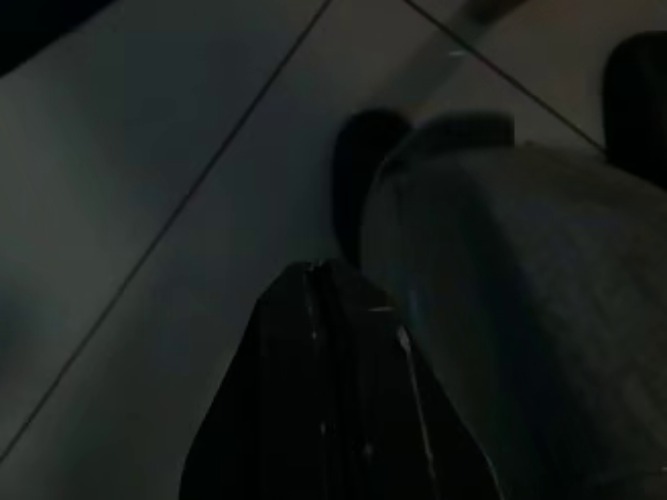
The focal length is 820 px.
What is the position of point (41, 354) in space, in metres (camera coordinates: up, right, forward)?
(-0.087, -0.243, 0.665)

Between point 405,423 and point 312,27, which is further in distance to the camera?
point 312,27

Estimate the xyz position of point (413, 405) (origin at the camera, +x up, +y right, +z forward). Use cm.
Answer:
(-1.5, 0.8, 8.2)

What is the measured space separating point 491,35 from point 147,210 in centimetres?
30.4

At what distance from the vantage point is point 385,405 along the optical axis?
0.267 feet

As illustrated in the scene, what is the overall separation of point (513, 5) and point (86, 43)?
321mm

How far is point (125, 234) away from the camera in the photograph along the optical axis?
65.0 cm

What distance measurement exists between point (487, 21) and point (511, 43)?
0.087 ft

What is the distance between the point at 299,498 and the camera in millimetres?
73

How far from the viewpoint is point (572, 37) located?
2.133 ft

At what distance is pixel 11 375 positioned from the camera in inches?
26.19

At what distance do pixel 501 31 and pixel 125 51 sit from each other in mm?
292

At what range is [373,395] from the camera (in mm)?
82

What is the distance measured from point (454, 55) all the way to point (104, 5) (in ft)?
0.90

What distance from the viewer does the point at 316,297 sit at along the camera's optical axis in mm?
93

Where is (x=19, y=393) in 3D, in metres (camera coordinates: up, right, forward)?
(-0.120, -0.263, 0.670)

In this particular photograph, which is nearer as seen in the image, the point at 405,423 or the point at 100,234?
the point at 405,423

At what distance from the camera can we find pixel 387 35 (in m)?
0.63

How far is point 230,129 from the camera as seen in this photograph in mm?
639
